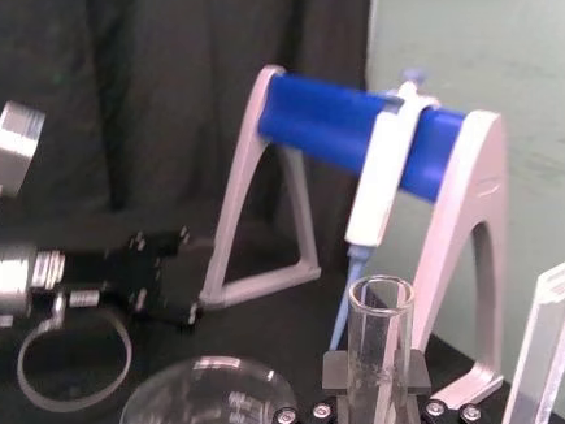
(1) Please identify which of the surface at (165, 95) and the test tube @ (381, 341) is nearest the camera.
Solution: The test tube @ (381, 341).
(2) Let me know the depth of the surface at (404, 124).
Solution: 37.9 cm.
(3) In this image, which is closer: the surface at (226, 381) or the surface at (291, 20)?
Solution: The surface at (226, 381).
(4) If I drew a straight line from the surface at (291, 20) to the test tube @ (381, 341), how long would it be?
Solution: 86.4 cm.
